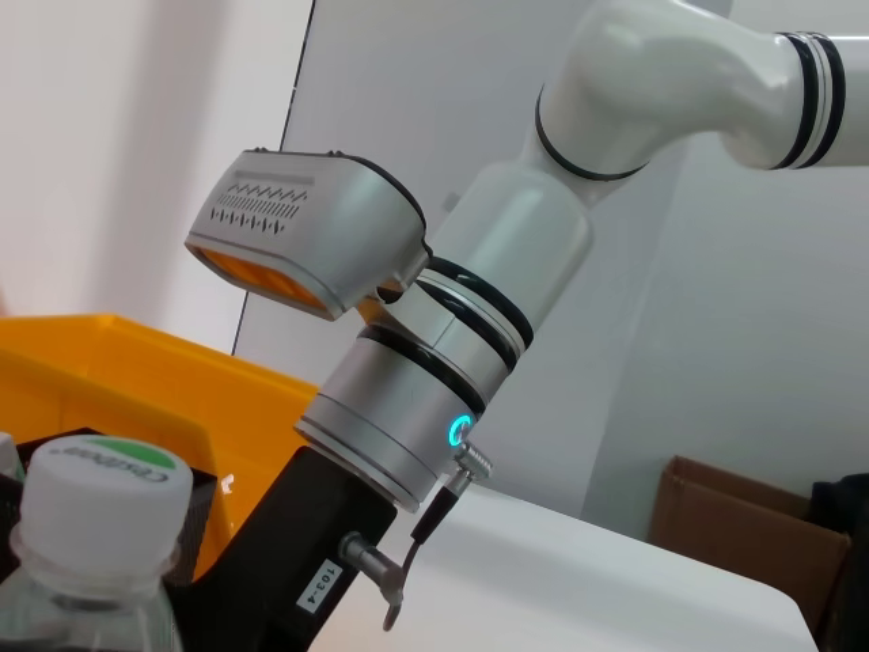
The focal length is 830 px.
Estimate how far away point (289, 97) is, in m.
0.861
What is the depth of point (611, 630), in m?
0.584
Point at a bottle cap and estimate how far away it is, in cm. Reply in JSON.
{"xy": [106, 499], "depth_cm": 16.2}
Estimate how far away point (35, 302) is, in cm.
57.9
